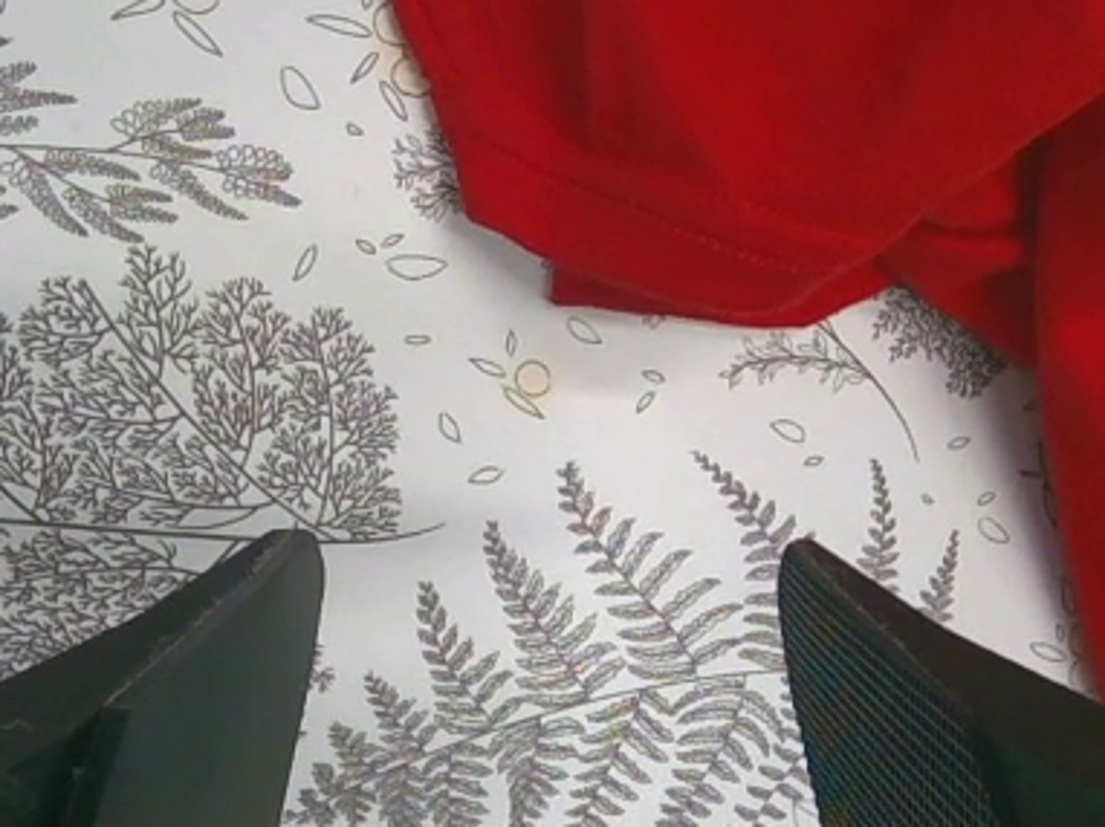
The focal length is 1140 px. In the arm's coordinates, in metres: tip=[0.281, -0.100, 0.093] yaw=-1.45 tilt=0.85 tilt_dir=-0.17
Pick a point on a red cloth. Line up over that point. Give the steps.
Red cloth: at (1077, 27)
Where the gripper would land: (419, 488)
Gap right in the picture ~ 0.084 m
Gap up in the picture ~ 0.076 m
Picture right, in the arm's axes = (cos(yaw), sin(yaw)) = (cos(-1.45), sin(-1.45)) = (0.121, -0.993)
Picture up, in the arm's axes = (-sin(yaw), cos(yaw)) = (0.993, 0.121)
Move = gap right * picture right + gap up * picture up = 0.084 * (0.121, -0.993) + 0.076 * (0.993, 0.121) = (0.086, -0.074) m
New position = tip + move = (0.281, -0.100) + (0.086, -0.074) = (0.367, -0.174) m
Length of the move = sqrt(0.086**2 + (-0.074)**2) = 0.113 m
Already lined up (within 0.02 m)? 0.113 >= 0.02, so no
